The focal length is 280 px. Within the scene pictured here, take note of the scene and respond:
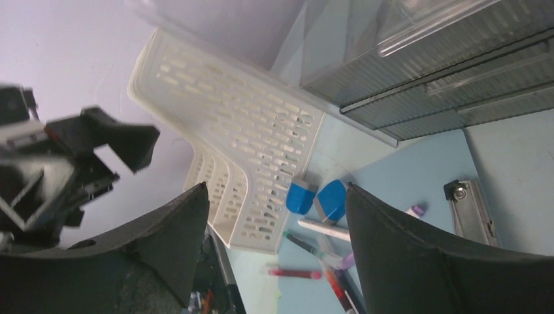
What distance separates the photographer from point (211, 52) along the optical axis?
360 mm

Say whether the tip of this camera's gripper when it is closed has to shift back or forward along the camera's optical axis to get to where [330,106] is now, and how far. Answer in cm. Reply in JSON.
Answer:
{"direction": "forward", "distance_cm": 13.0}

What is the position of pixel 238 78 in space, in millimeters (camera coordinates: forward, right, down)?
(387, -56, -108)

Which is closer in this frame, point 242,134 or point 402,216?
point 402,216

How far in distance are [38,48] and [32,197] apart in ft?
1.602

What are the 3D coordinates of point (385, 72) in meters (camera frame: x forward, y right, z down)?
(0.208, 0.078, -0.063)

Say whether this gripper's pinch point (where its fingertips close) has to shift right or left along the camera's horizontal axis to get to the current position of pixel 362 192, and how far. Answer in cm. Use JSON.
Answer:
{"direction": "right", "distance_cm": 3.9}

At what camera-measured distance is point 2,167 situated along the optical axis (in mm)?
243

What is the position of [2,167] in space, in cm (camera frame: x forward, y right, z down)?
(24.3, -24.1, 0.9)

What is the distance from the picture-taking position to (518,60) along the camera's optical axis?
0.580 feet

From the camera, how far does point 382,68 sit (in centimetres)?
20.5

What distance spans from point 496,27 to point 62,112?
776 millimetres

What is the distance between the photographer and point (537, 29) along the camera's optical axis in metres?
0.153

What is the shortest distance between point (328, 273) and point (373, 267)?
0.885 ft

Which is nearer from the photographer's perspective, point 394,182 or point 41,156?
point 41,156

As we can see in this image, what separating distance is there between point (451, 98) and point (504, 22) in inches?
3.21

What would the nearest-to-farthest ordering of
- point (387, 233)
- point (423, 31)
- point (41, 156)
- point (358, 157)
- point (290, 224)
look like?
1. point (387, 233)
2. point (423, 31)
3. point (41, 156)
4. point (358, 157)
5. point (290, 224)

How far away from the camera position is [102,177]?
32.5 cm

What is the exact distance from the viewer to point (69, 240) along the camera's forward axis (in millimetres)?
781

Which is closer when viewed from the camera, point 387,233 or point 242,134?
point 387,233

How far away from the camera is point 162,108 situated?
34.9 cm

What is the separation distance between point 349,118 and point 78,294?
286 mm

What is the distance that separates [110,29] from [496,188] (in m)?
0.717

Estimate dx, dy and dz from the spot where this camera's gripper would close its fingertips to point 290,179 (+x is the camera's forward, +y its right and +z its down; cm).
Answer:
(30.7, 1.9, 1.9)

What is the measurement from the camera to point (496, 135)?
25.7cm

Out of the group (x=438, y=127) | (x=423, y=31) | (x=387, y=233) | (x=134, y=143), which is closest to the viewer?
(x=387, y=233)

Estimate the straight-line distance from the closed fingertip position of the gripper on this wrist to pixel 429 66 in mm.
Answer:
139
